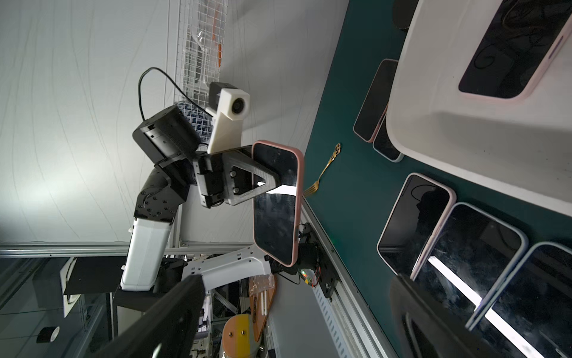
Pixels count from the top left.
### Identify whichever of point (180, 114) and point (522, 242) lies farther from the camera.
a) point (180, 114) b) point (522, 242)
a) point (180, 114)

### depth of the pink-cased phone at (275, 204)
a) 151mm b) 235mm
b) 235mm

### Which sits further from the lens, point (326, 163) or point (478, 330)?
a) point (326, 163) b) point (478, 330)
a) point (326, 163)

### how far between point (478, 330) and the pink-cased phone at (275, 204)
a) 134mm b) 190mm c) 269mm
c) 269mm

